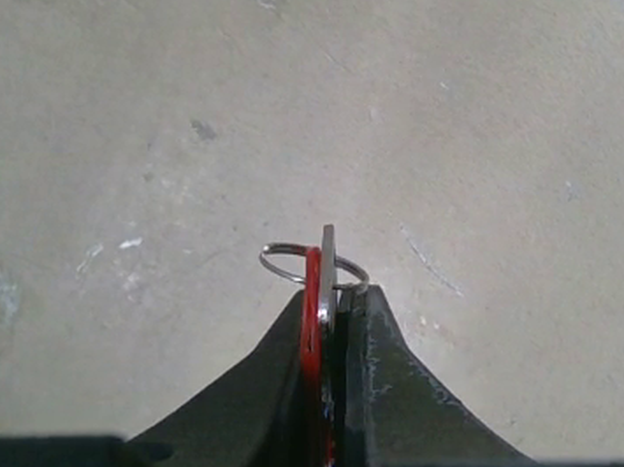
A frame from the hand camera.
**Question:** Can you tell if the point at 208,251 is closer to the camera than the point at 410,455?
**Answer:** no

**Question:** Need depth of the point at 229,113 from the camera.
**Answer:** about 286 mm

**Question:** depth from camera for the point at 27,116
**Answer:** about 300 mm

